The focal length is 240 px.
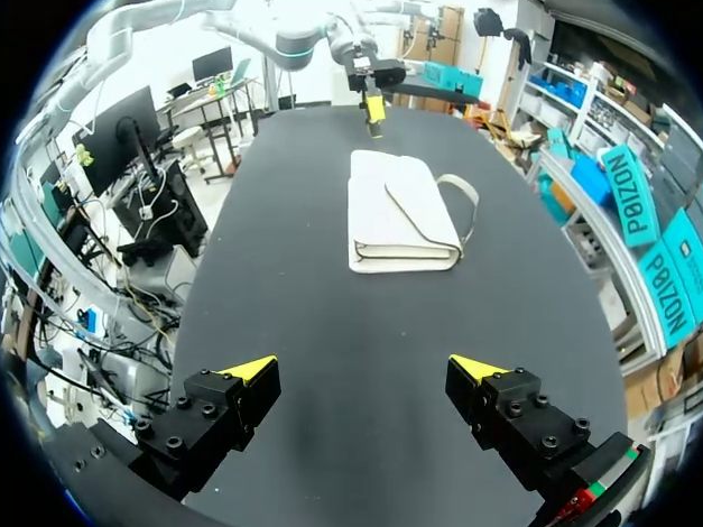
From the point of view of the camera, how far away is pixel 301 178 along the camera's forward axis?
0.414 m

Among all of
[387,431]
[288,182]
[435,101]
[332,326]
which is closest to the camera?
[387,431]

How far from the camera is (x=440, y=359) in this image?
0.229m

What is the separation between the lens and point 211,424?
4.9 cm

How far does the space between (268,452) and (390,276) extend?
24.6 centimetres

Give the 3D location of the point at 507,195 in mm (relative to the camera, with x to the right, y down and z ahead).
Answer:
(334, -150, 418)

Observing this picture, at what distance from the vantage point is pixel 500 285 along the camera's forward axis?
285 millimetres

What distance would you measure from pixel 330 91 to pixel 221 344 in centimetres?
330.6

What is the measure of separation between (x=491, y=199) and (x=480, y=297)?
9.67 inches

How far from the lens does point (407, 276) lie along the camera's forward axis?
0.955 ft

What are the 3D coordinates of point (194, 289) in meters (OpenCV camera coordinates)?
(-0.215, 0.034, 0.272)

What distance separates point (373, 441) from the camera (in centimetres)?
17.9

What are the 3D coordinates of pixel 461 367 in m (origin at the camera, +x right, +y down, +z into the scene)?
(0.051, 0.048, 0.094)

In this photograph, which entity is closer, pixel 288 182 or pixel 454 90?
pixel 288 182

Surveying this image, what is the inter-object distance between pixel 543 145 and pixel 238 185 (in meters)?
2.925

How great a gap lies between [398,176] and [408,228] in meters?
0.099

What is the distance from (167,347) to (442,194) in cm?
120.0

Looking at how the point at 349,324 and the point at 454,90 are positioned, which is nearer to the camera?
the point at 349,324

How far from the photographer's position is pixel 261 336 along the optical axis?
0.241 m

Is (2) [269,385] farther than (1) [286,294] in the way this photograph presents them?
No

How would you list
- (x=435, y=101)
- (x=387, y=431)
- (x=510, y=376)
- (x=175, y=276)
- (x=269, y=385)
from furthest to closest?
(x=435, y=101) → (x=175, y=276) → (x=387, y=431) → (x=269, y=385) → (x=510, y=376)

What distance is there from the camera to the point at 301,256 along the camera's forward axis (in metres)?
0.307

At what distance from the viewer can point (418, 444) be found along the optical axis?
175mm
